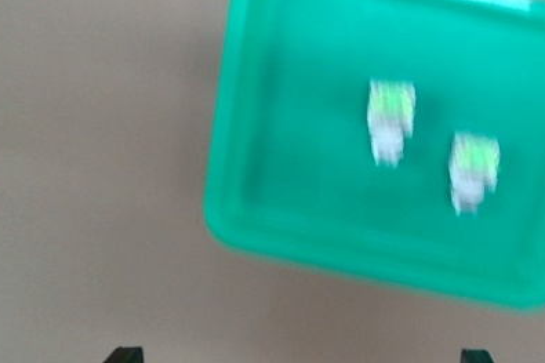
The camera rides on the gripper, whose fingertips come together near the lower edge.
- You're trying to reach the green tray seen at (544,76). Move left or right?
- Right.
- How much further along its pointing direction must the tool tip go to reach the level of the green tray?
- 29.7 centimetres.
